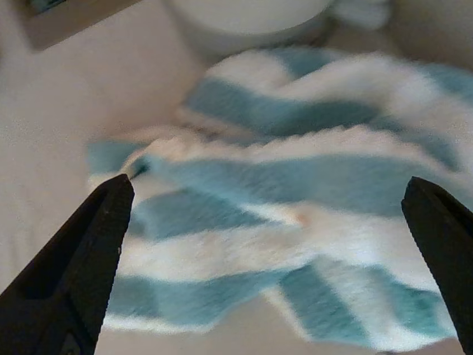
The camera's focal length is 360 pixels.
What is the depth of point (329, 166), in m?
0.181
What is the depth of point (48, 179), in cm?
29.7
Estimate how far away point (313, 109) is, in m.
0.229
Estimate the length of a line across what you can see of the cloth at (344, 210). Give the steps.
Real size: about 18.3 cm
Edge pixels: (334, 341), (357, 55)
Size in the image = sqrt((357 - 334)^2 + (341 - 55)^2) = 287 px
